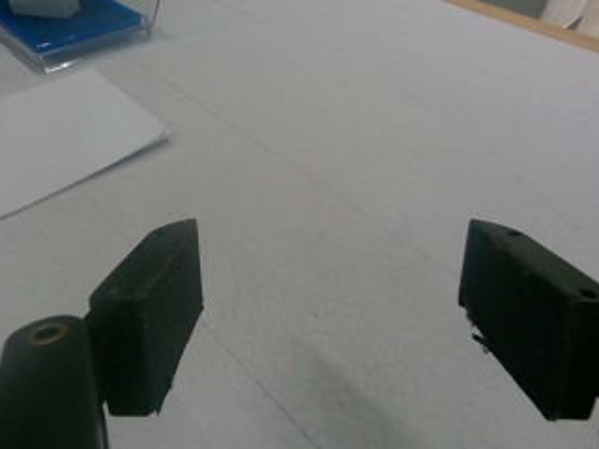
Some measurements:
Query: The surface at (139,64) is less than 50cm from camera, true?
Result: yes
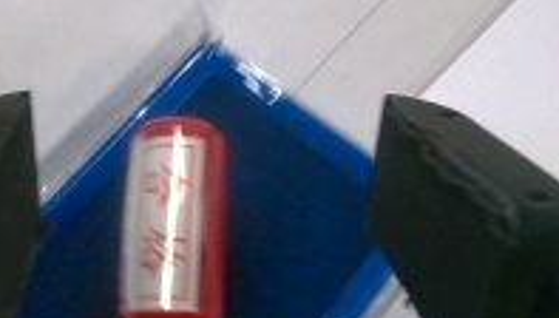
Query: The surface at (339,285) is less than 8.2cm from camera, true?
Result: no
